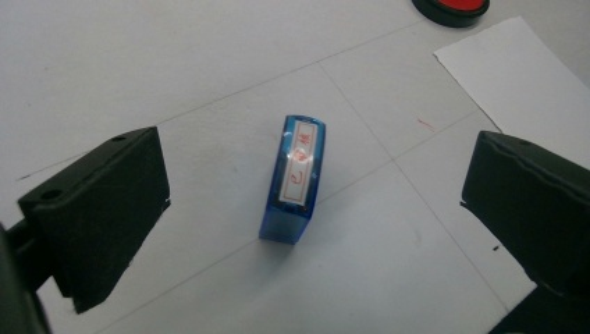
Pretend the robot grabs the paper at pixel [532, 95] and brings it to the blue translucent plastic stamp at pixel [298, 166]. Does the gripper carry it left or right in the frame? left
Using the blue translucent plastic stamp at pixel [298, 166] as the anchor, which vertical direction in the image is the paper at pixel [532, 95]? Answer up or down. up
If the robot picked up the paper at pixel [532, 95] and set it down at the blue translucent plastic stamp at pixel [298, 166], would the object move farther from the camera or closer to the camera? closer
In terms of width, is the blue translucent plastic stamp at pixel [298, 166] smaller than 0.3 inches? No.
